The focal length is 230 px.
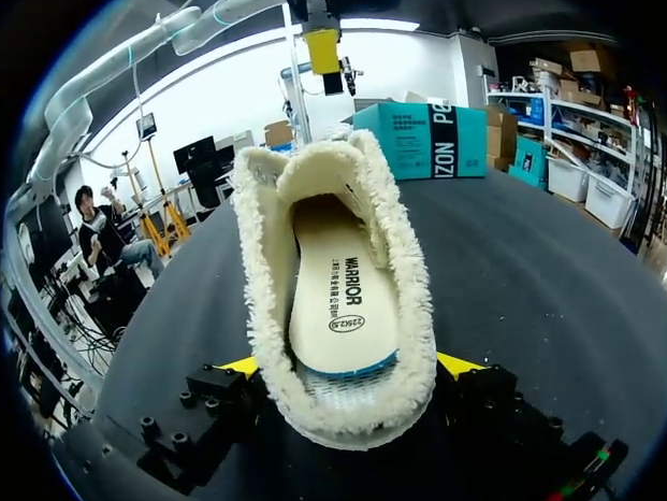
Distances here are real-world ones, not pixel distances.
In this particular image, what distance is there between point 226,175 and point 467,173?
53.75 inches

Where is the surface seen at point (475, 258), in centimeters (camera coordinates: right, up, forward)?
(12.0, -0.5, 16.5)

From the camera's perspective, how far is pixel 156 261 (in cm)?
162.3

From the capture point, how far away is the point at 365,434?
46mm

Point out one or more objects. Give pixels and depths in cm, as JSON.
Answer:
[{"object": "pale flat insole", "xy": [344, 298], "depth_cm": 11.2}]

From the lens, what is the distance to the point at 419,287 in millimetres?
75

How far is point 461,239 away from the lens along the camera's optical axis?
0.634ft

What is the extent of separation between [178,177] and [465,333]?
12.522 feet

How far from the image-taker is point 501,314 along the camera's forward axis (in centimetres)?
11.2

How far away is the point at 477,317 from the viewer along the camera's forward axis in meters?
0.115

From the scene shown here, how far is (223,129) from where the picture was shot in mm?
2849

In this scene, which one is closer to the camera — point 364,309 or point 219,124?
point 364,309

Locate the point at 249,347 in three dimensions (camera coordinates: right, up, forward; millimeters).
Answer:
(-54, -60, 127)

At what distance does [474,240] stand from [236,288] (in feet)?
0.739

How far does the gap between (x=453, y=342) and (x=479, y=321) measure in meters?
0.024

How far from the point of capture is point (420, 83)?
9.009ft

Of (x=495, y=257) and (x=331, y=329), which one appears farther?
(x=495, y=257)

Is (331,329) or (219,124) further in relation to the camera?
(219,124)
